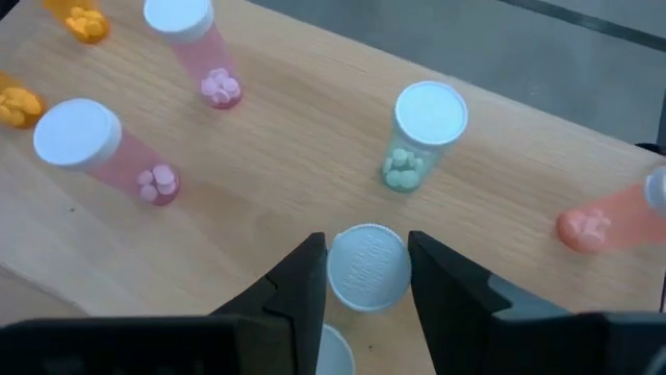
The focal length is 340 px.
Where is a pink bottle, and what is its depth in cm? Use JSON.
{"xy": [84, 144], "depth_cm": 11.6}
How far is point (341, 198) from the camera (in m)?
0.173
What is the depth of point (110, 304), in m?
0.157
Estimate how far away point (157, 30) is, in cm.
13.2
